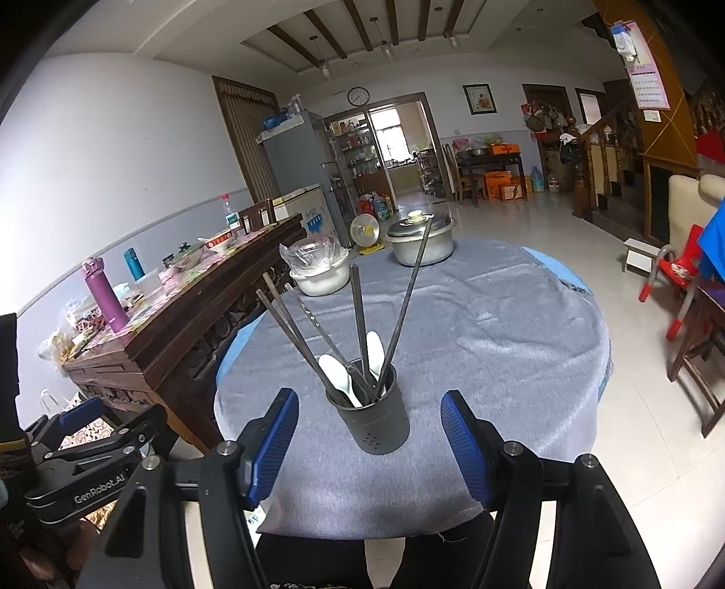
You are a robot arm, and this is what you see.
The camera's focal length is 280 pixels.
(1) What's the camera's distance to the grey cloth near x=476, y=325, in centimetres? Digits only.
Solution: 47.3
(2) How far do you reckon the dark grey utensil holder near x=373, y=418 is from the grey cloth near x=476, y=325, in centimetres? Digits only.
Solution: 28.6
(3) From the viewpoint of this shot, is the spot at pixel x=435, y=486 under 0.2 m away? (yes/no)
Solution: No
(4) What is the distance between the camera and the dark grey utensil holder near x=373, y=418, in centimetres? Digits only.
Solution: 27.7
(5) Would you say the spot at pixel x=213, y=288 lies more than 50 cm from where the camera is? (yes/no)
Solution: Yes
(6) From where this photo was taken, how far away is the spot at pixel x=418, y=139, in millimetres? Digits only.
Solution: 4168
